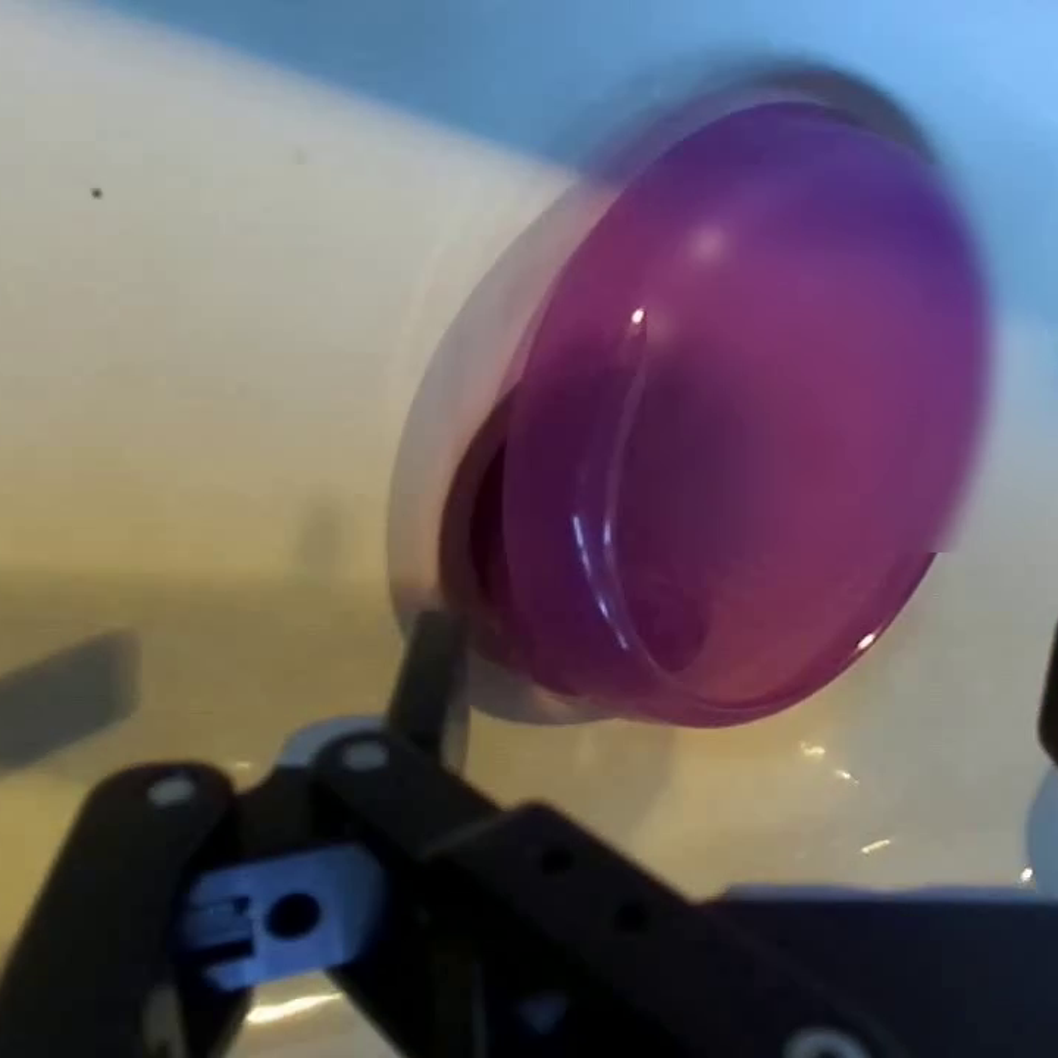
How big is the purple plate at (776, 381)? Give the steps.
Real size ~ 17.3 cm
Edges: (602, 705), (883, 137)
Size in pixels = sqrt((883 - 602)**2 + (705 - 137)**2) = 634 px
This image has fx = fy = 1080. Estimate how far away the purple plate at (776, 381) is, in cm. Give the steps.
Distance from the camera = focal length * real size / size in pixels = 1080 * 17.3 / 634 = 29.5 cm
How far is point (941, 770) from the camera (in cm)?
47.9
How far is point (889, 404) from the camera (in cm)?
32.8
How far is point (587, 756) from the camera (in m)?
0.363
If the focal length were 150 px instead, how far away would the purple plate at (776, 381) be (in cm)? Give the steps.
Distance from the camera = focal length * real size / size in pixels = 150 * 17.3 / 634 = 4.1 cm
